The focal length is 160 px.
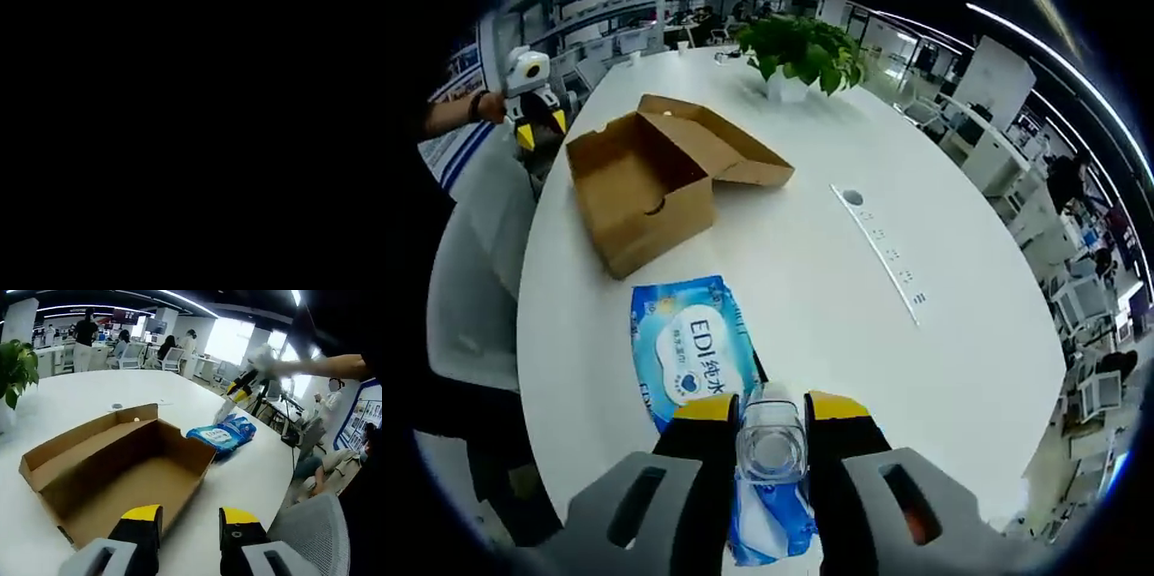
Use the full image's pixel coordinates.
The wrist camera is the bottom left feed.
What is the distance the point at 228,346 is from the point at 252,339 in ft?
2.583

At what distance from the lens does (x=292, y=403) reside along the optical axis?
5.025ft

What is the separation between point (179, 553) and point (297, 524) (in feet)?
0.827

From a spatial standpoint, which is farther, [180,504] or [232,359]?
[232,359]

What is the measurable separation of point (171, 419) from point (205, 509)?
34.5 cm

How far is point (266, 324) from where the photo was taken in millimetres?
3245

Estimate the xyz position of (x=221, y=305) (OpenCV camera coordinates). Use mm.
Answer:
(855, -3654, 3238)

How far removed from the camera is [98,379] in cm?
70.2

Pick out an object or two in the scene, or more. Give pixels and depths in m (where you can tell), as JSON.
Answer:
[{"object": "mesh chair", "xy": [309, 538]}, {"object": "brown shoe box", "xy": [117, 473], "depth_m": 0.282}]

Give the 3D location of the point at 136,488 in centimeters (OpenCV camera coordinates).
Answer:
(-10.5, 10.6, 27.4)

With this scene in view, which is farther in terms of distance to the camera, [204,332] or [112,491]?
[204,332]

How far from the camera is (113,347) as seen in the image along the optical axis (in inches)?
94.02

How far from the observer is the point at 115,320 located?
208.2cm

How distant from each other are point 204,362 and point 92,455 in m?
4.690

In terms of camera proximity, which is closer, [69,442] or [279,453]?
[69,442]

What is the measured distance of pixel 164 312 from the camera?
13.696ft

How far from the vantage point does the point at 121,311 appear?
204.7 cm

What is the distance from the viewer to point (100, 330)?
368.6 cm
